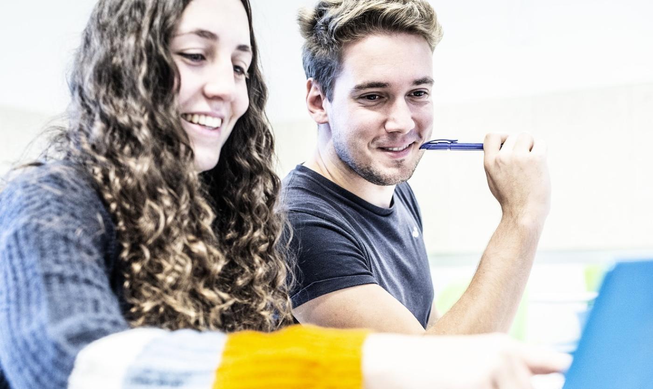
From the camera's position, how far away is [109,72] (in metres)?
0.69

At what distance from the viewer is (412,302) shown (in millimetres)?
1214

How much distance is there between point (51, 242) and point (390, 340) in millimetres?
289

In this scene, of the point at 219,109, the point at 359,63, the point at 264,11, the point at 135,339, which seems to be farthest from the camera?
the point at 264,11

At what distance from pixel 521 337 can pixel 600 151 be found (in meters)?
1.45

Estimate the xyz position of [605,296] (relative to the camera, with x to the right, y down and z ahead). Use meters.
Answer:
(0.25, 0.09, 0.56)

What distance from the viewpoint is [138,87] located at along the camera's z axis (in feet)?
2.19

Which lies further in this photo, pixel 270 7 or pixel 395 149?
pixel 270 7

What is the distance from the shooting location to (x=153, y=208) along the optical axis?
2.09ft

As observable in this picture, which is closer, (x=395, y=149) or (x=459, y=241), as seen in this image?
(x=395, y=149)

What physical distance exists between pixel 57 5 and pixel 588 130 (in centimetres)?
321

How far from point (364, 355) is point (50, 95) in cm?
412

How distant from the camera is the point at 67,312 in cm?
46

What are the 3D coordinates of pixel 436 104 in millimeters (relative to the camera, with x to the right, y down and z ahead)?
(777, -633, 4406)

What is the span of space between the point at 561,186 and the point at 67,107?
3816 millimetres

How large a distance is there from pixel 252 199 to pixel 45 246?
380mm

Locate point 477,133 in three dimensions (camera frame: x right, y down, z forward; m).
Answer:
(1.05, -0.42, 4.32)

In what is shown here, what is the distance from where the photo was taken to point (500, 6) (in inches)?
123

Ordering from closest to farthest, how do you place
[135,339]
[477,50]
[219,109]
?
[135,339], [219,109], [477,50]

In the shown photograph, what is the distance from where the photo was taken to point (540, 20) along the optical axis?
3.26 meters

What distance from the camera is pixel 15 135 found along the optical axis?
4.28 m

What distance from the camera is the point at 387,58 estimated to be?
1.17m

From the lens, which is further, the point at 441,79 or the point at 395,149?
the point at 441,79
